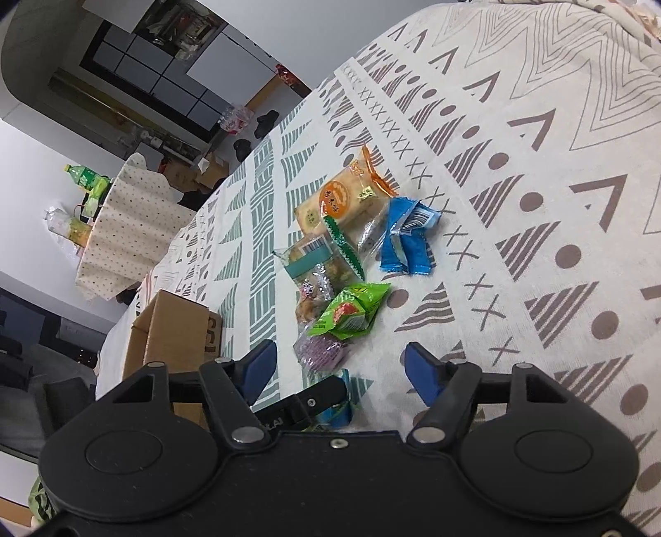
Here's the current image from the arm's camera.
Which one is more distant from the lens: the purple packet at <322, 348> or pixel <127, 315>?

Pixel <127, 315> is farther.

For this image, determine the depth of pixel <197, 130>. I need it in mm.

Approximately 2946 millimeters.

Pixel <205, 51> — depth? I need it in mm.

Roughly 1875 millimeters from the viewpoint.

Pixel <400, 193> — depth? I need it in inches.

That's 10.5 inches.

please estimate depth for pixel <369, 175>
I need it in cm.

Somewhere near 22.4 centimeters.

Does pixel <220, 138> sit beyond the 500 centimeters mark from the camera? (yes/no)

no

